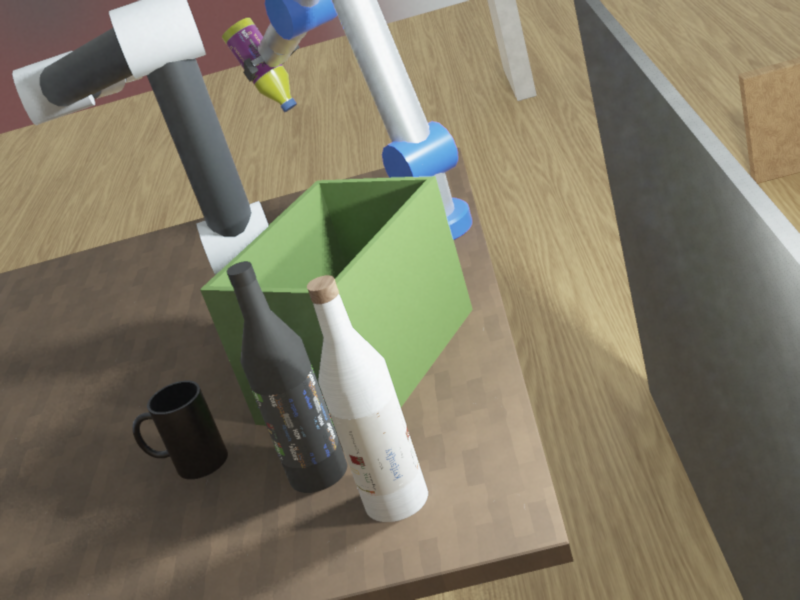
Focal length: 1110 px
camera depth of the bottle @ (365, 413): 4.0 ft
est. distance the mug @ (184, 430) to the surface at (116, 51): 1.7 ft
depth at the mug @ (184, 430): 4.7 ft
